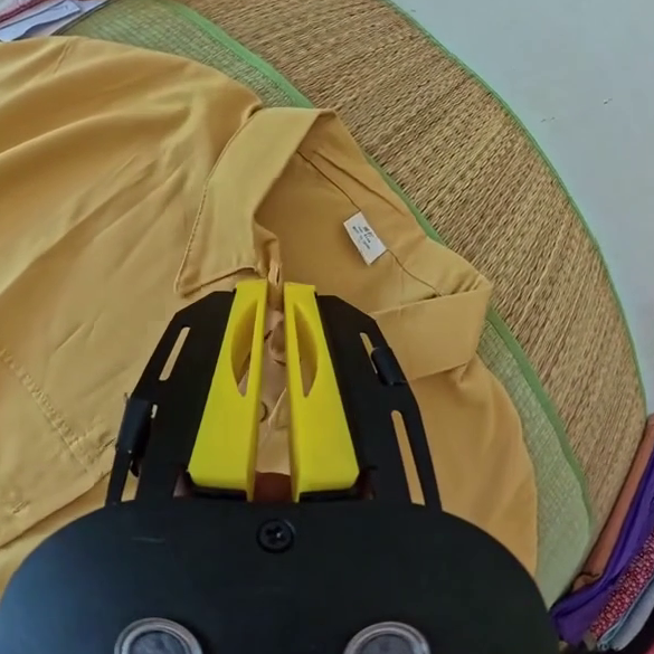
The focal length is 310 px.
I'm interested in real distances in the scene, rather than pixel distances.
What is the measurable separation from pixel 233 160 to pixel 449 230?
0.585 feet

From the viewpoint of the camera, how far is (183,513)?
47 millimetres

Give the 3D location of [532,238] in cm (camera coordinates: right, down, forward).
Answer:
(21.4, -8.3, 27.9)

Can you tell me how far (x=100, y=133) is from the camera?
5.81 inches

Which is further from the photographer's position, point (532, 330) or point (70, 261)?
point (532, 330)

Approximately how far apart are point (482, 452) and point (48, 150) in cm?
39.9

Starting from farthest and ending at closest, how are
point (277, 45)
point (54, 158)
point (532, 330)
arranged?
point (532, 330) > point (277, 45) > point (54, 158)

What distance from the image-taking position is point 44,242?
13.9cm

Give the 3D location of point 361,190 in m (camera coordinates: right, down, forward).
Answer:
(0.027, -0.095, 0.209)

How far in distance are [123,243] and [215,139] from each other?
3.66 inches

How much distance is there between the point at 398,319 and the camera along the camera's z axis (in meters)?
0.188

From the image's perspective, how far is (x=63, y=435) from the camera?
0.461ft

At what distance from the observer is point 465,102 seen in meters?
0.268

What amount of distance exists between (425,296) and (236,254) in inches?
4.93

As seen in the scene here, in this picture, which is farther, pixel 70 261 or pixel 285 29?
pixel 285 29

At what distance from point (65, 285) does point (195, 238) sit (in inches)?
3.46

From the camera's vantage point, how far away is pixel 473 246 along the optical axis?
0.826ft

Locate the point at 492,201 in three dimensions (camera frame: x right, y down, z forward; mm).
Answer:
(162, -113, 265)

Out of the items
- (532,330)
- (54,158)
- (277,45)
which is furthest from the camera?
(532,330)

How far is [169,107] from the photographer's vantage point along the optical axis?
0.165m

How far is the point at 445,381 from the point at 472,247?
118 millimetres

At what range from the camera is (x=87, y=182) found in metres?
0.149
